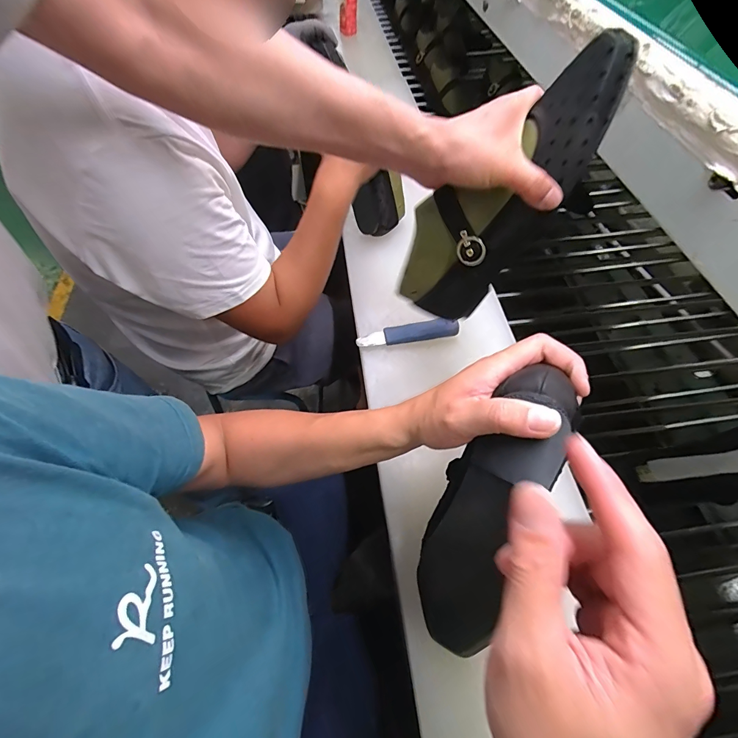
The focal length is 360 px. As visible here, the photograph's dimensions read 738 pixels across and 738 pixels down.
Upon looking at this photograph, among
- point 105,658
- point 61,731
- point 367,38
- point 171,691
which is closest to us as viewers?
point 61,731

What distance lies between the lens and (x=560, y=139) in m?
0.295

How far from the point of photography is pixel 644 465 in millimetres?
498

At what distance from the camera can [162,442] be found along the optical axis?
287 mm

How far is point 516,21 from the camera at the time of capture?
534 millimetres

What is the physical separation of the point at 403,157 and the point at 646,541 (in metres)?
0.318

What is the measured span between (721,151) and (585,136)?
0.335 ft

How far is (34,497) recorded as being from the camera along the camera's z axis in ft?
0.603

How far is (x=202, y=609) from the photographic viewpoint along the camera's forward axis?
0.881 feet

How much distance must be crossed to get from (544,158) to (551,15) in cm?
31.8

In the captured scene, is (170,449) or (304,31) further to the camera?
(304,31)

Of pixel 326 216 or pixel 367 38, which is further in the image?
pixel 367 38

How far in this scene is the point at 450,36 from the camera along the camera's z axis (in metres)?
1.130

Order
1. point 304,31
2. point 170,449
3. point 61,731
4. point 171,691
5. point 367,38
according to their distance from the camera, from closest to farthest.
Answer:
point 61,731, point 171,691, point 170,449, point 304,31, point 367,38

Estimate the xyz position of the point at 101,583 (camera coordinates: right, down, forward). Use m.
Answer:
(-0.152, 0.120, 0.197)

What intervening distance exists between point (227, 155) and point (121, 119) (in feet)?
1.234

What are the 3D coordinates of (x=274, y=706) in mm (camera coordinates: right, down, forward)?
(-81, 283, 303)

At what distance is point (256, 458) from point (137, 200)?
0.282 m

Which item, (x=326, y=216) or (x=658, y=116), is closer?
(x=658, y=116)

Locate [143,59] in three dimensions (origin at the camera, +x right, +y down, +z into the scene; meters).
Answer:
(-0.168, -0.229, 0.253)

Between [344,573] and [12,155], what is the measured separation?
74.4 centimetres

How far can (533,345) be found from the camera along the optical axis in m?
0.289

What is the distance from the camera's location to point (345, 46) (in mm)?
1157
